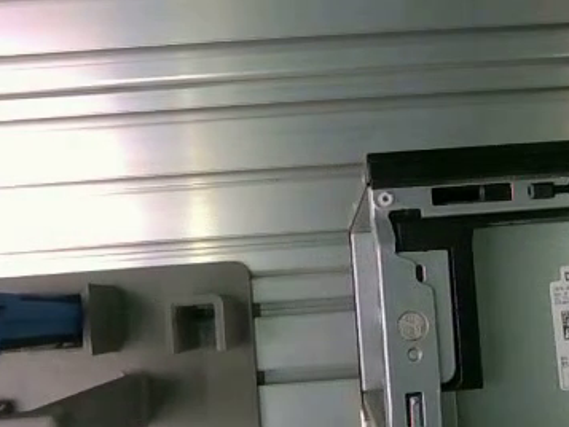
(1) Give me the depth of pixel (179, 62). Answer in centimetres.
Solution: 39.6 cm
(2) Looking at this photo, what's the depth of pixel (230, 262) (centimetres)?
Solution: 37.3 cm
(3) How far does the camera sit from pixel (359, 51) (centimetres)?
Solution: 38.9 cm
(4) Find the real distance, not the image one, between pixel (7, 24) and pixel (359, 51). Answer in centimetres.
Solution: 21.4 cm
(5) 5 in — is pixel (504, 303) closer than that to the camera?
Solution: nope
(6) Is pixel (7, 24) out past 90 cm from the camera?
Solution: nope
